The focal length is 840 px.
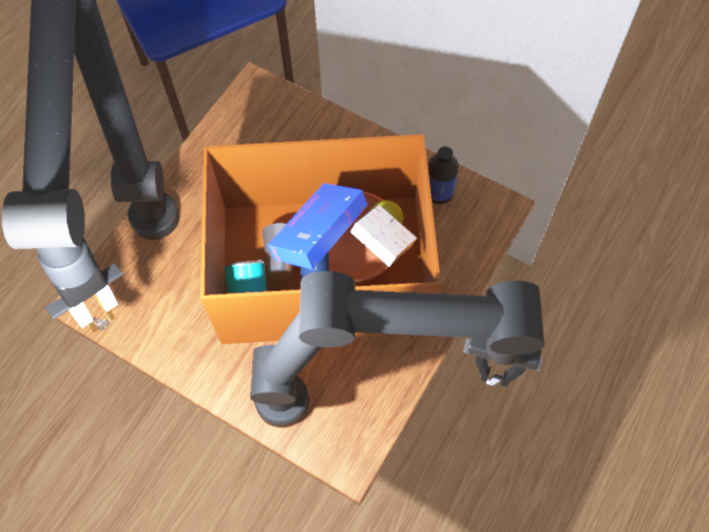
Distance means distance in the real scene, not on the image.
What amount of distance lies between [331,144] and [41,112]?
1.860 feet

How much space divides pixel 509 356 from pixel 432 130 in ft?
3.730

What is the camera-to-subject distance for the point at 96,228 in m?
2.625

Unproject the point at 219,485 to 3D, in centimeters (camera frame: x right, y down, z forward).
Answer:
(-36.6, 59.6, 228.0)

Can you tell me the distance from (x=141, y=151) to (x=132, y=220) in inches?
8.34

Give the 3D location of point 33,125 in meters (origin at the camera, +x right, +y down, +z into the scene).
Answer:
(-0.419, -0.184, 1.091)

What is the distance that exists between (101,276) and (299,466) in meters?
0.512

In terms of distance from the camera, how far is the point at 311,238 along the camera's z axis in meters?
1.438

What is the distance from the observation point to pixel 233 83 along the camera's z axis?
72.77 inches

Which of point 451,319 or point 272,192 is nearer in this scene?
point 451,319

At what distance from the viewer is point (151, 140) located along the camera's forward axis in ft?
9.065

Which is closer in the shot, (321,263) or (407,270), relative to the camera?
(321,263)

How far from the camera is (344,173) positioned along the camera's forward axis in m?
1.618

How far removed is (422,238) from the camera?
5.274 ft

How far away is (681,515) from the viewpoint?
2.229 meters

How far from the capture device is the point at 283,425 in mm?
1502

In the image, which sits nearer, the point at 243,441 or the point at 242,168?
the point at 242,168

